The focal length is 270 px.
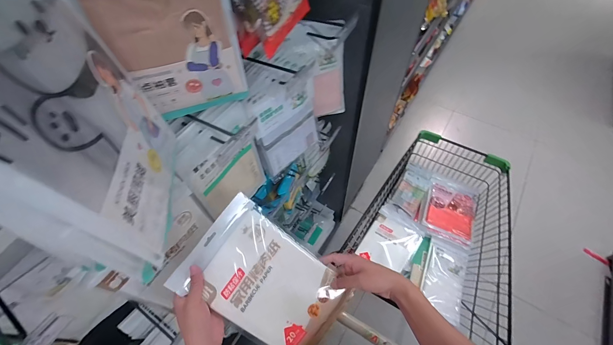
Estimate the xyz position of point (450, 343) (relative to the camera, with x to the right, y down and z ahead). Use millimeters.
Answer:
(235, 279, 446)

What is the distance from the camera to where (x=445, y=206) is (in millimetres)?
1219

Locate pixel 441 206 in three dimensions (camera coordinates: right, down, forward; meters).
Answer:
(0.596, 0.152, 1.206)

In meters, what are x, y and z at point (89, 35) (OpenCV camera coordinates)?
(-0.229, -0.145, 0.289)

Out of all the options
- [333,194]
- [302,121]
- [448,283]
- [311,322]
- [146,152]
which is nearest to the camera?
[146,152]

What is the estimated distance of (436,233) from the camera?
1135 mm

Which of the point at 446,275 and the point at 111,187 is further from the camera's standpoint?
the point at 446,275

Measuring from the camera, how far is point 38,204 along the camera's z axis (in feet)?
0.653

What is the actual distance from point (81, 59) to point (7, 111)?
0.108m

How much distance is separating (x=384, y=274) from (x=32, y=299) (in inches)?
24.23

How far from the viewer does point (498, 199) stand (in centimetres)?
104.0

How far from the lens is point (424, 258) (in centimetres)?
109.4

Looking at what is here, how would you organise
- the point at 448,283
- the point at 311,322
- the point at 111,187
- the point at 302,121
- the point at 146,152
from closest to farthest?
the point at 111,187
the point at 146,152
the point at 311,322
the point at 302,121
the point at 448,283

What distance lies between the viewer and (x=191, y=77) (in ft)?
1.364

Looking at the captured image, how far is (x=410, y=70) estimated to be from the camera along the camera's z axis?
78.28 inches

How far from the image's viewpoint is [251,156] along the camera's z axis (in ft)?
2.184

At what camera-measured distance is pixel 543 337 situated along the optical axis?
1.383m

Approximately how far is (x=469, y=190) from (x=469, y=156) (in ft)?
0.627

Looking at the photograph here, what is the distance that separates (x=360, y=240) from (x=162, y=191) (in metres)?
0.873

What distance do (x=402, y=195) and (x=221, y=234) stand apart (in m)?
0.939

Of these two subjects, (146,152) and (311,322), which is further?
(311,322)

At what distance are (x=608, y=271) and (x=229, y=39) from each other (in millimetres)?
2296

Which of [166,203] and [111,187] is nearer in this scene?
[111,187]
